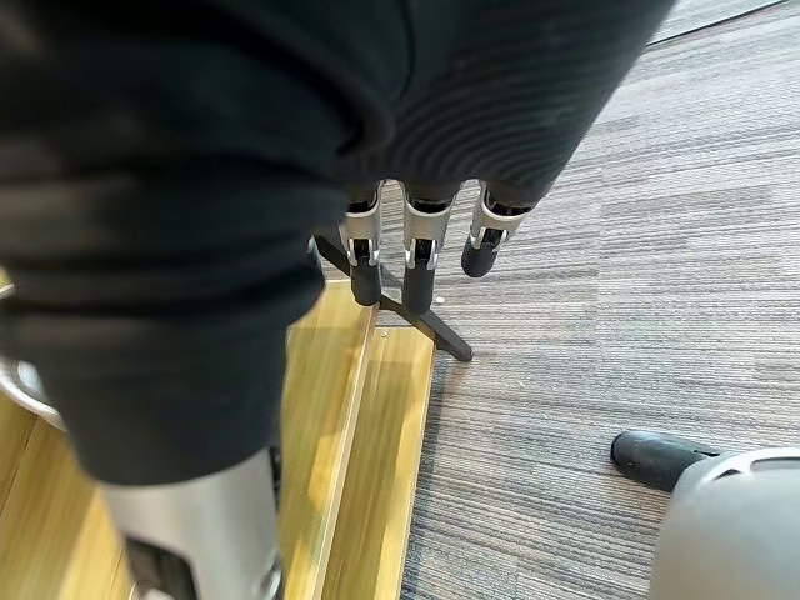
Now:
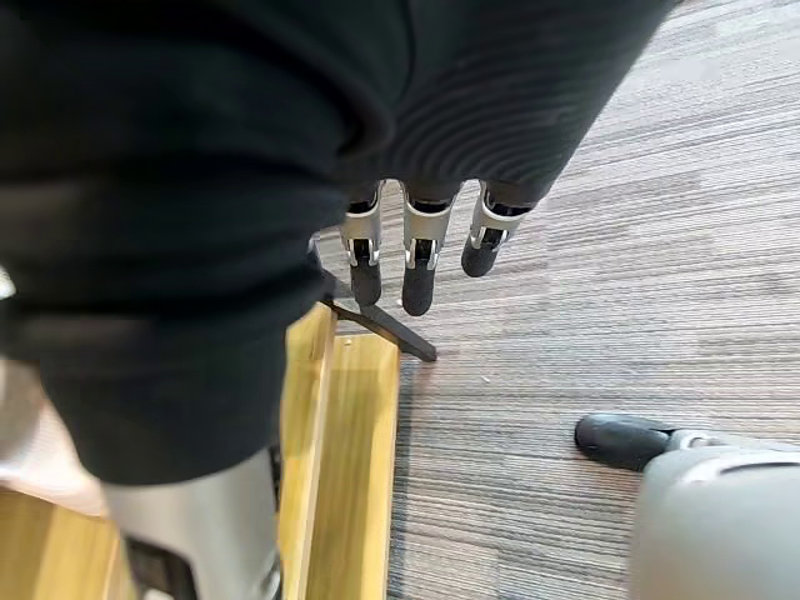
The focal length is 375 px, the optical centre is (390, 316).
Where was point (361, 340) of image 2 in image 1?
[398, 333]
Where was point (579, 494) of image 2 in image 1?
[610, 511]
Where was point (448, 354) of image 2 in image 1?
[484, 355]
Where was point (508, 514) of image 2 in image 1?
[532, 523]
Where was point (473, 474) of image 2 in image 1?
[499, 478]
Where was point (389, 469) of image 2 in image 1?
[414, 464]
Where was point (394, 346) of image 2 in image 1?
[431, 342]
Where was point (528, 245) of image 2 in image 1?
[578, 251]
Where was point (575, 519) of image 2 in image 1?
[603, 536]
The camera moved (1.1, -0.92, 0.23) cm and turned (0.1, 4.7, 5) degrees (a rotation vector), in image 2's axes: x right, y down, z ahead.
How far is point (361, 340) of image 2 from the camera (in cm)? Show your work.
Match in image 1: (398, 333)
Lens distortion: small
Without the rotation = (398, 333) rotated by (-0.1, -4.7, -5) degrees = (369, 334)
Parallax in x = 369 - 361 = 8 px, too small to triangulate
Depth by eye ≈ 58.1 cm
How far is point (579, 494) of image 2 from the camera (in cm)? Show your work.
Match in image 1: (610, 511)
Lens distortion: small
Without the rotation = (610, 511) rotated by (-0.1, -4.7, -5) degrees = (586, 485)
Parallax in y = 485 - 494 = -9 px, too small to triangulate
Depth by eye ≈ 49.2 cm
